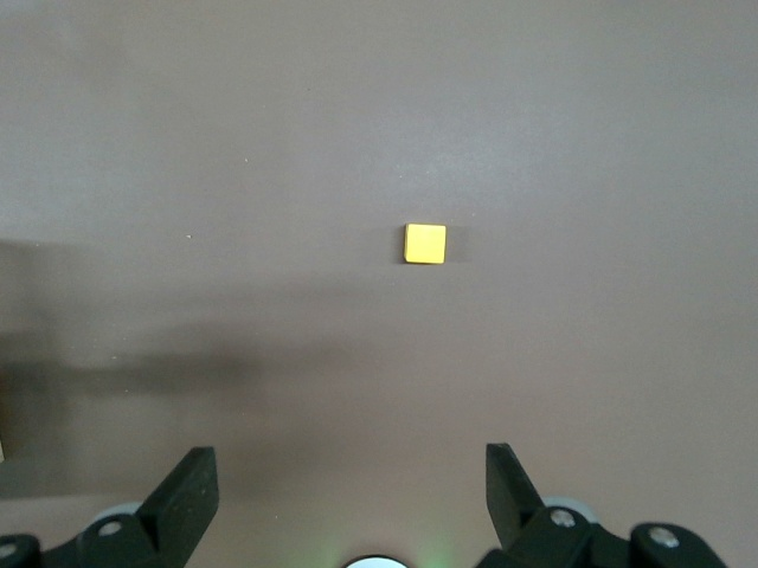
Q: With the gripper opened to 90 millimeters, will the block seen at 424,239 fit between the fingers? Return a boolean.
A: True
